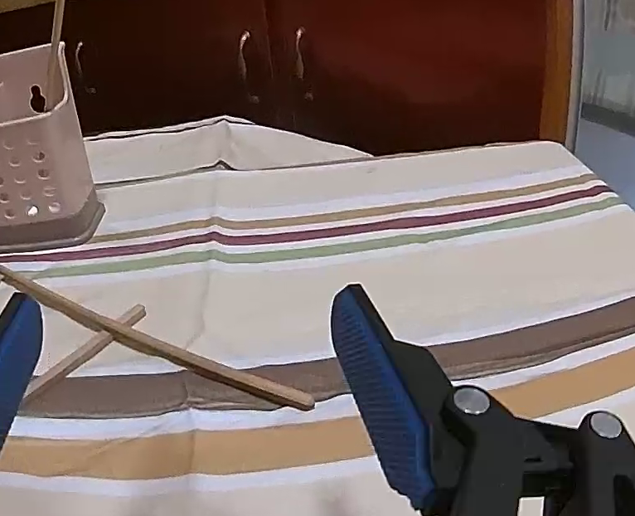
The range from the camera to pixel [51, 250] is 35 cm.
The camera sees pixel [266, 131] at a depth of 56 cm.
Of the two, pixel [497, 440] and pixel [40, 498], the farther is pixel [40, 498].
